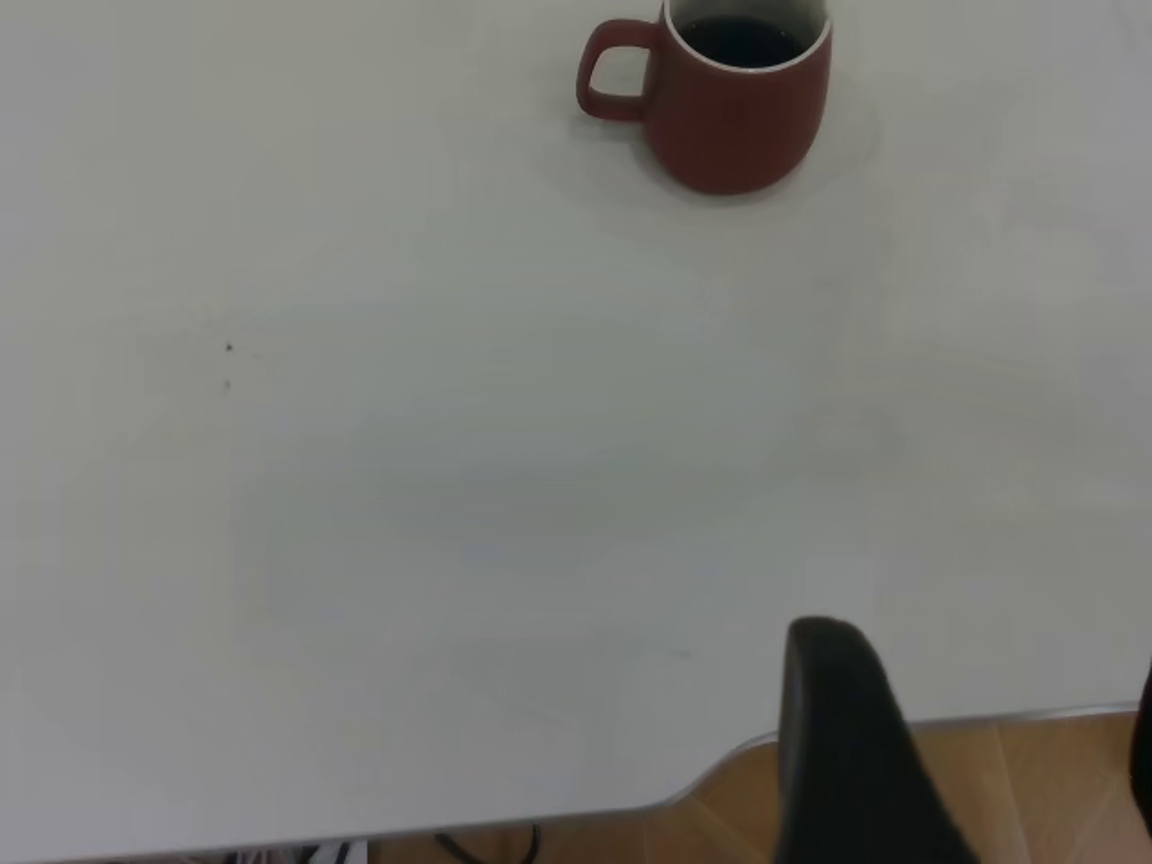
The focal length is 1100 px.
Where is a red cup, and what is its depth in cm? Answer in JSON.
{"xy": [737, 108], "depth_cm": 51.4}
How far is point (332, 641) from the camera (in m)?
0.480
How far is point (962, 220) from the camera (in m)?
0.569
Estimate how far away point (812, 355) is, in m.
0.537
